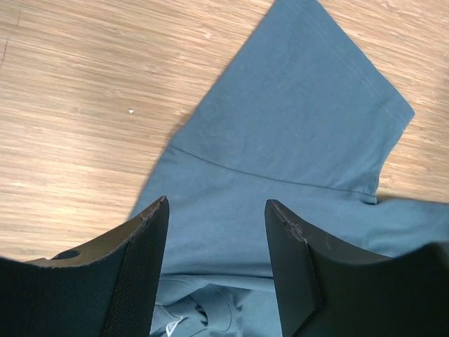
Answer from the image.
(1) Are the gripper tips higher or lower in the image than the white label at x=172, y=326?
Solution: higher
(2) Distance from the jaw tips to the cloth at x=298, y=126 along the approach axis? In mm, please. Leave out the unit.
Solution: 132
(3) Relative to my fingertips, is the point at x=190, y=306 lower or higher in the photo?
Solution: lower
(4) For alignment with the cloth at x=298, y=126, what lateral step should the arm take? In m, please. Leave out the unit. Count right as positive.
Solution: 0.08
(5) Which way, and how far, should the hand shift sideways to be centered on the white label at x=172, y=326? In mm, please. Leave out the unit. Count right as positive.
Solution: -49
